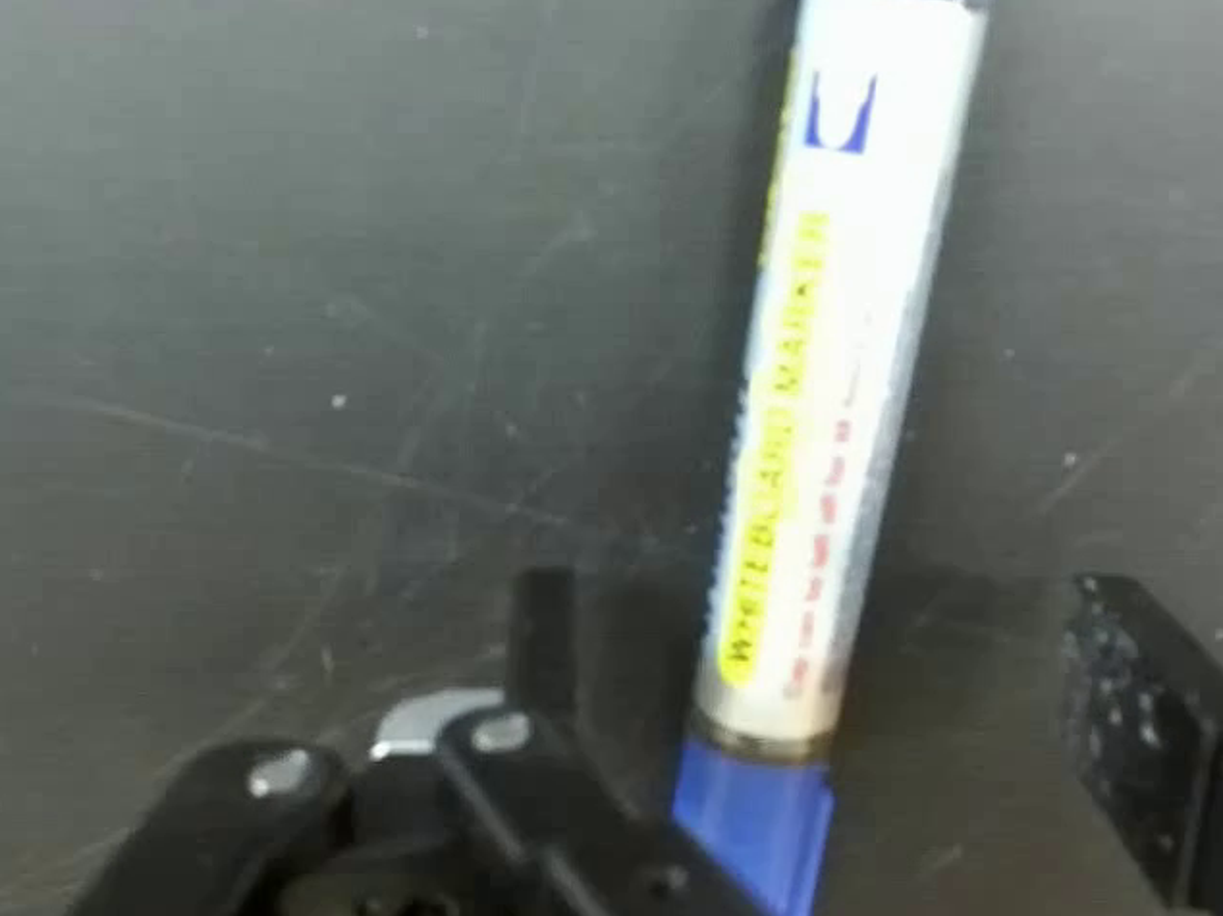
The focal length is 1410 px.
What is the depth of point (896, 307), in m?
0.144
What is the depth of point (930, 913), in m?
0.198
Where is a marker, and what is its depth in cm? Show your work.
Location: (843, 353)
Edge pixels: (739, 406), (900, 437)
Apparent span = sqrt((900 - 739)^2 + (437 - 406)^2) = 164 px
Real span: about 1.7 cm
Depth = focal length * real span / apparent span = 1410 * 1.7 / 164 = 14.6 cm
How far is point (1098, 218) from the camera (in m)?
0.165
